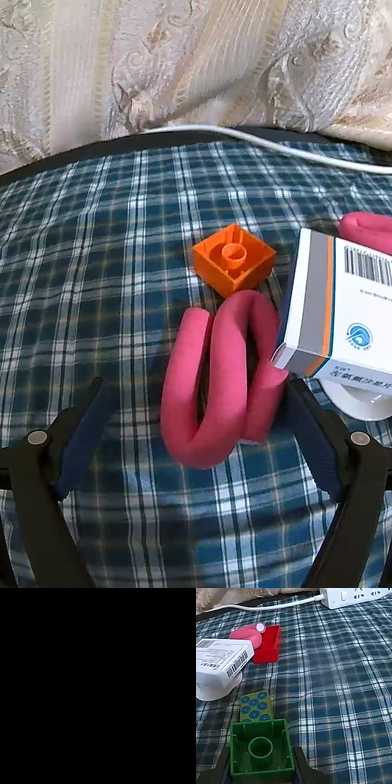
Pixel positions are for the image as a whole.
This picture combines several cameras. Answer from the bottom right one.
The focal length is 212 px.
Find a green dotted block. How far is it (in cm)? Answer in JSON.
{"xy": [256, 706], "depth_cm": 19.5}
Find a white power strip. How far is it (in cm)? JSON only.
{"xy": [359, 593], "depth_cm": 32.3}
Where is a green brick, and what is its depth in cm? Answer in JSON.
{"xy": [260, 751], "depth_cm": 11.0}
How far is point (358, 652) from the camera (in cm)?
23.4
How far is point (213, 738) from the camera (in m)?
0.20
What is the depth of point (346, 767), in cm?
14.5
